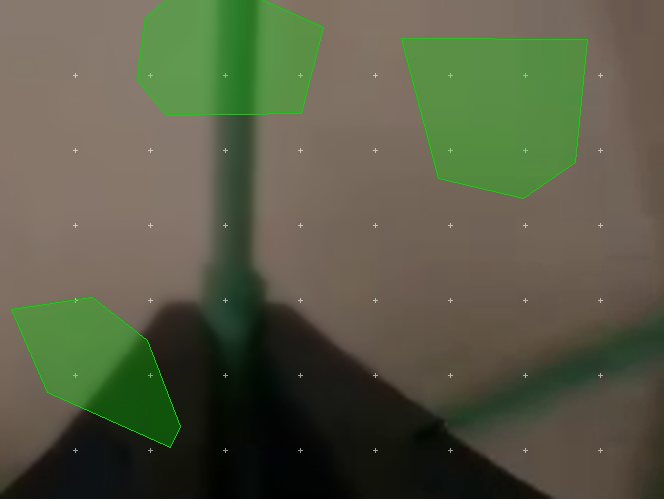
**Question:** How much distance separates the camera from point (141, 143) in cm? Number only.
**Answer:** 14.1

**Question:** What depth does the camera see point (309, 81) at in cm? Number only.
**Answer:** 14.0

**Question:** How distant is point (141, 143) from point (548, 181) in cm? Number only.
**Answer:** 6.0

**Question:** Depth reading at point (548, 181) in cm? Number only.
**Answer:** 13.9

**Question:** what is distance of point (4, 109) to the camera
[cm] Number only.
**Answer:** 14.2

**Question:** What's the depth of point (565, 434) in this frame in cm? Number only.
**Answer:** 14.0

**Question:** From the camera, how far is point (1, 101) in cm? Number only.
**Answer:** 14.2

